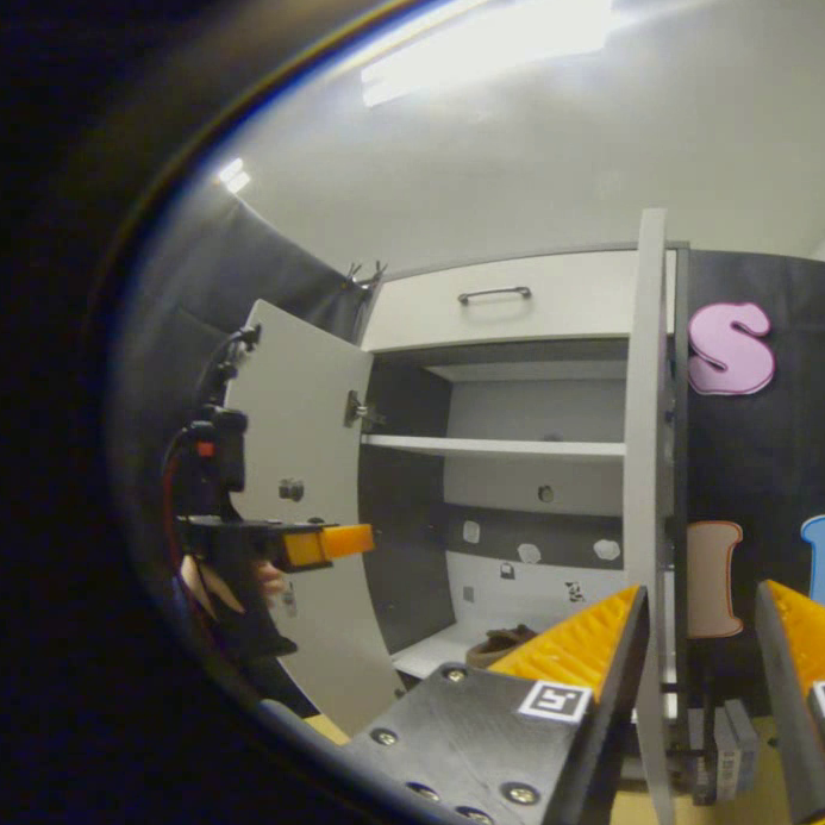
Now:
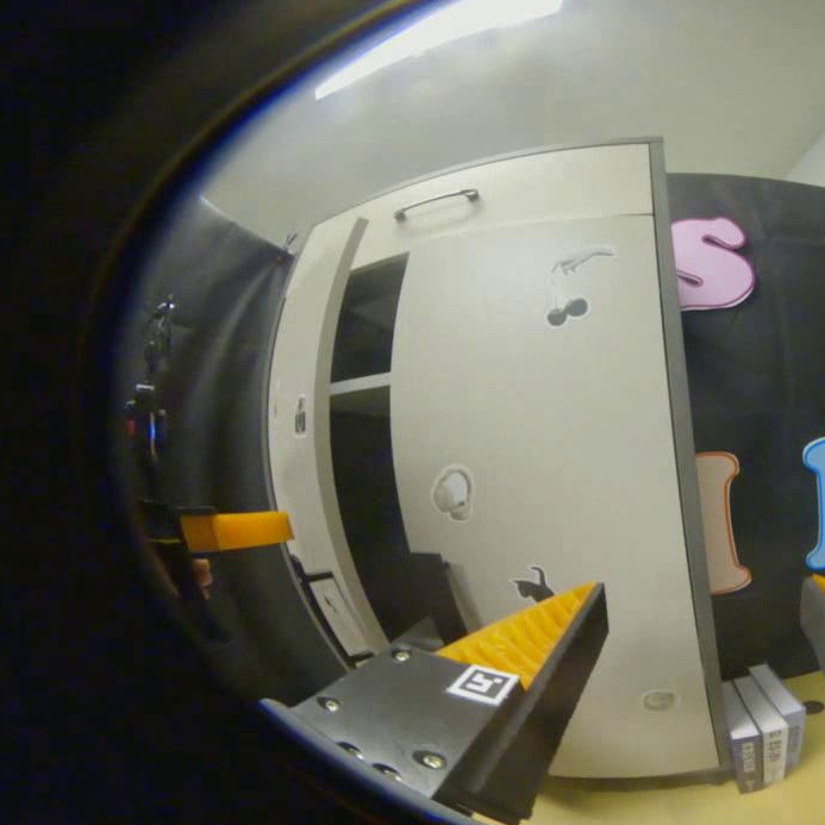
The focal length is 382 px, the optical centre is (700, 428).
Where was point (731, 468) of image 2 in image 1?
[735, 536]
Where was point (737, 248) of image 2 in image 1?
[762, 335]
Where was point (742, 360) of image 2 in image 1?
[755, 441]
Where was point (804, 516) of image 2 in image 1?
[797, 581]
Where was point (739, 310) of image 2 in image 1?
[758, 396]
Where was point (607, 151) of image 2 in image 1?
[641, 258]
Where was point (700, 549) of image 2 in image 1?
[677, 607]
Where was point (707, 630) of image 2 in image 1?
[676, 666]
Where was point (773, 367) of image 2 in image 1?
[783, 449]
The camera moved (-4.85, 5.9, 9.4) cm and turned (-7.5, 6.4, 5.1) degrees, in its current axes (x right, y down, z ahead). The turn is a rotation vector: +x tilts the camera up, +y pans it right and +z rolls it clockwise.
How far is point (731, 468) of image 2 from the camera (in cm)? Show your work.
Match in image 1: (735, 536)
Lens distortion: too large to triangulate
Depth by eye ≈ 62.4 cm
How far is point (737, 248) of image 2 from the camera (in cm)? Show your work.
Match in image 1: (762, 335)
Lens distortion: too large to triangulate
Depth by eye ≈ 64.8 cm
